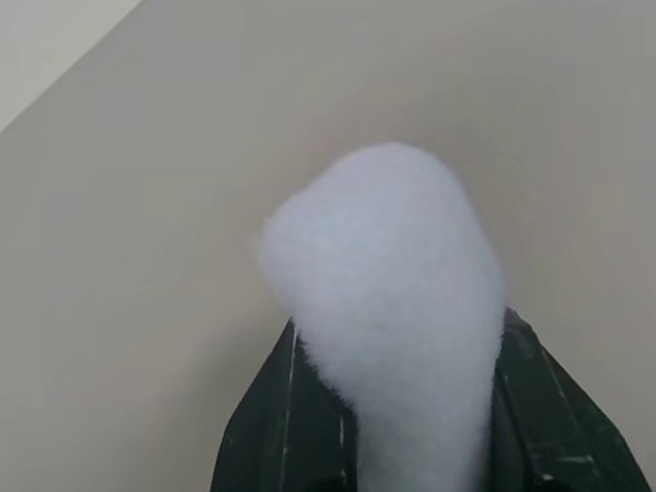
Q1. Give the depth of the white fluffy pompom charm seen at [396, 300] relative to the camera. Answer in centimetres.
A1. 6.8 centimetres.

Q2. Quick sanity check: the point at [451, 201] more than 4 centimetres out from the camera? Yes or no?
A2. Yes.

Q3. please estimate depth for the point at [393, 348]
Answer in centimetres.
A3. 6.7 centimetres.

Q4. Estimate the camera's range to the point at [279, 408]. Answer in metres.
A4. 0.064 metres.

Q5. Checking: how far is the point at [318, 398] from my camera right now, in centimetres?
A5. 6.5 centimetres.

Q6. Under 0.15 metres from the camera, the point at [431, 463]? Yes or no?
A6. Yes.

